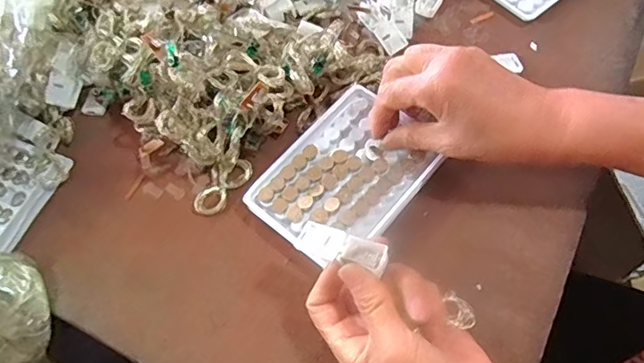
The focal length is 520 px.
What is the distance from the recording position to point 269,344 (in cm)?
34.6

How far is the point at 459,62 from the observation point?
0.323m

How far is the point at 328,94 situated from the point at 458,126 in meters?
0.135

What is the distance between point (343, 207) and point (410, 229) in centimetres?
5.1

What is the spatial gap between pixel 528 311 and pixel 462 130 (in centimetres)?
12.5

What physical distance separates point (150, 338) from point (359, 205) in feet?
0.559

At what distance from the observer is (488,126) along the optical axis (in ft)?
1.037

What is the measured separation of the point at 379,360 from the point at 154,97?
0.843 feet

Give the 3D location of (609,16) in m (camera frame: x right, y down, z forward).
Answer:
(0.244, -0.140, 0.428)

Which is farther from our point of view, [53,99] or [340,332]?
[53,99]

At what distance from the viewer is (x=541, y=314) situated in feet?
1.071

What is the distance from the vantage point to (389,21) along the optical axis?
44.9 centimetres

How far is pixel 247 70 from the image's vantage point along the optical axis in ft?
1.291

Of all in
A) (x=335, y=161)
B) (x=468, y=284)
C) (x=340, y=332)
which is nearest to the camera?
(x=340, y=332)

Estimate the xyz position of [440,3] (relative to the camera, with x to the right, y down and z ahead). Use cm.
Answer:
(10.5, -15.7, 45.1)

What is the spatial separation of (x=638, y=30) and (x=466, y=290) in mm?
267

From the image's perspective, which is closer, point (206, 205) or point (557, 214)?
point (557, 214)

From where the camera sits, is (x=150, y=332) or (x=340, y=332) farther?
(x=150, y=332)

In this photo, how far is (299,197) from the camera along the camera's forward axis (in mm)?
369

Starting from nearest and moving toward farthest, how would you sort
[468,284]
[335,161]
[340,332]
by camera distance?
[340,332]
[468,284]
[335,161]

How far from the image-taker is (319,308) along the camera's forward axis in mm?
313

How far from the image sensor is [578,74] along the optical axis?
16.20 inches

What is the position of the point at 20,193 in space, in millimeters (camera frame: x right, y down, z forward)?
(-240, 10, 424)
